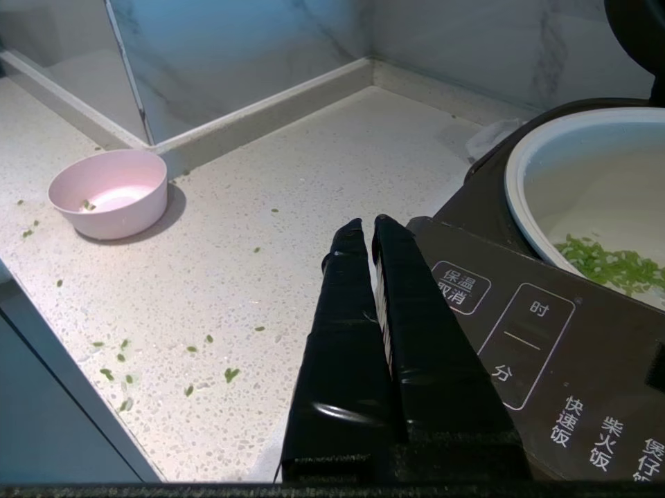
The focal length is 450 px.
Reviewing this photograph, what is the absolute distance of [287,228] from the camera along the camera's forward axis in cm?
47.8

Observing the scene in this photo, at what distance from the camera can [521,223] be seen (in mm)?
242

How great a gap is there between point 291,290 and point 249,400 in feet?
0.37

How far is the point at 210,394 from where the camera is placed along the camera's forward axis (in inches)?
13.39

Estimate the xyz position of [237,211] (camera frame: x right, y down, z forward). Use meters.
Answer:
(-0.104, -0.042, 0.501)

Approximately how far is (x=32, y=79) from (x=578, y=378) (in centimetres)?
80.4

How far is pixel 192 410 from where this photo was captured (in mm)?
331

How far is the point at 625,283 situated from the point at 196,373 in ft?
1.11

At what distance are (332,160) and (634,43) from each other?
0.34 meters

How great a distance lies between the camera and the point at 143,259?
17.63 inches

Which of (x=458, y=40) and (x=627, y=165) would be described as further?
(x=458, y=40)

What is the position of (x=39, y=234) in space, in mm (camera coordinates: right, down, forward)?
(-309, -15, 476)

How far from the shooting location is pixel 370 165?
564 millimetres

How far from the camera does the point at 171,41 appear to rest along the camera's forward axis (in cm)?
48.5

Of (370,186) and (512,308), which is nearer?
(512,308)

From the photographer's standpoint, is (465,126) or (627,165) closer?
(627,165)

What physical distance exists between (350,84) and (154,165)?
34.8 cm

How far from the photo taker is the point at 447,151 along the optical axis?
583mm

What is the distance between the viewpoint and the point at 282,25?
581 mm

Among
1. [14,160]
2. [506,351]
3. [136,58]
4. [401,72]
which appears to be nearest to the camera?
[506,351]

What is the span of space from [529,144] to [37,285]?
1.456ft

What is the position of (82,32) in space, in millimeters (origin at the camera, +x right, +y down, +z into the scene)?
(-275, -239, 497)

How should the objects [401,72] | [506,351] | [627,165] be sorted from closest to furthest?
1. [506,351]
2. [627,165]
3. [401,72]
